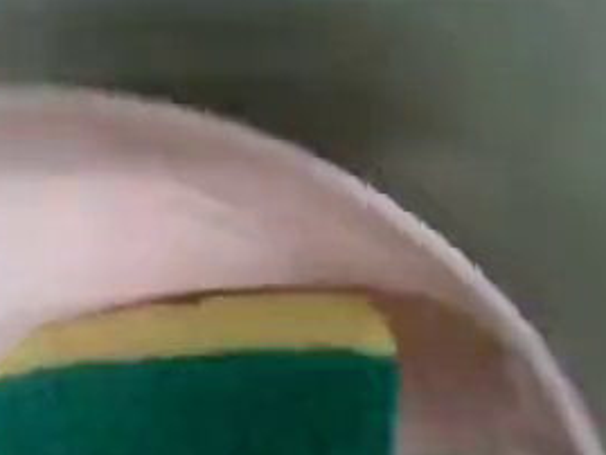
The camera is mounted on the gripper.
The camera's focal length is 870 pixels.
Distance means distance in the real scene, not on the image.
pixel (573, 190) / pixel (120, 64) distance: 0.081 metres
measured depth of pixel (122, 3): 0.144 metres
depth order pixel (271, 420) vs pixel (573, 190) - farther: pixel (573, 190)
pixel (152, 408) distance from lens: 0.123 metres
